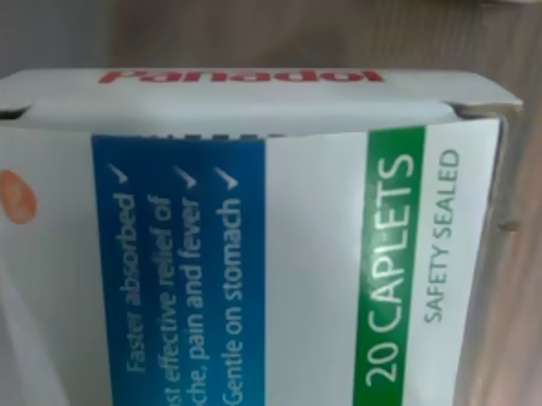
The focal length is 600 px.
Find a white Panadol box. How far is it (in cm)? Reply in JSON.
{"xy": [232, 212], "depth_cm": 5.5}
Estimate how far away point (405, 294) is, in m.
0.061
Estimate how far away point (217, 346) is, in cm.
6.0
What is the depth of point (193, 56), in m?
0.160
